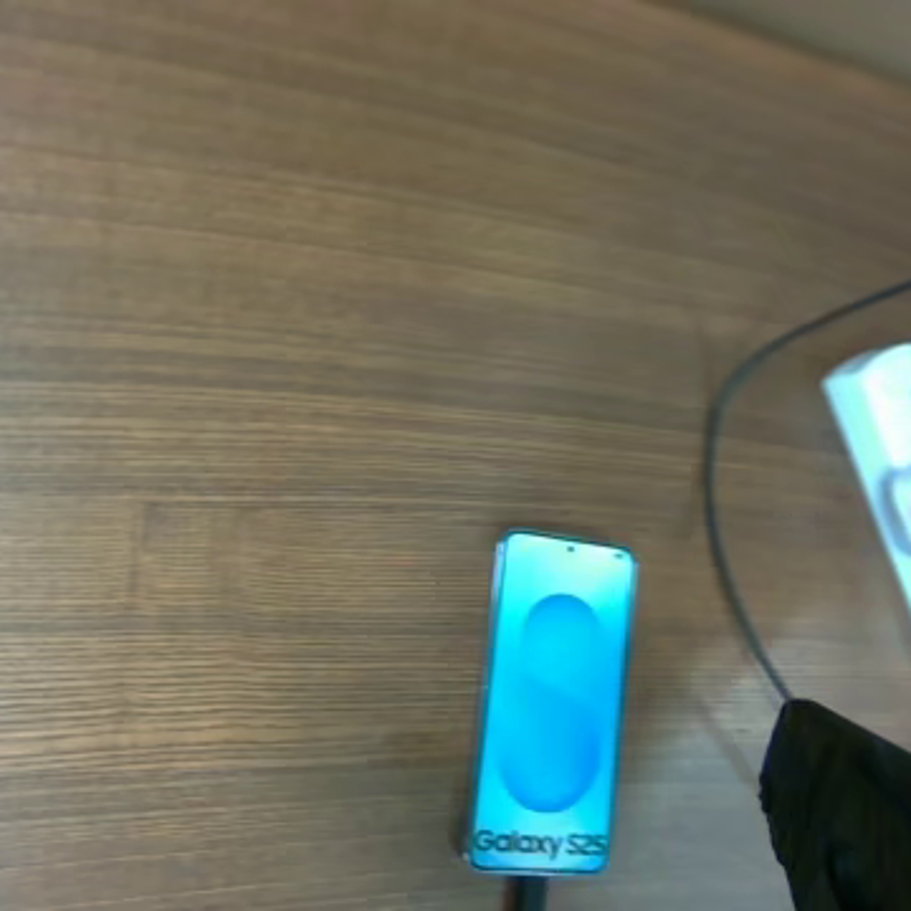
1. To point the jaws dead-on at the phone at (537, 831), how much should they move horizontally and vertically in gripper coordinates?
right by 7.4 cm / down by 23.1 cm
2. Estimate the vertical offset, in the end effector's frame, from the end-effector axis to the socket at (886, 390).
down by 8.6 cm
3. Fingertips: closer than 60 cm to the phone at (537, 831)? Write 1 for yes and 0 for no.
1
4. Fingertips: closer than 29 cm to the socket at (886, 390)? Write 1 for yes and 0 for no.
0
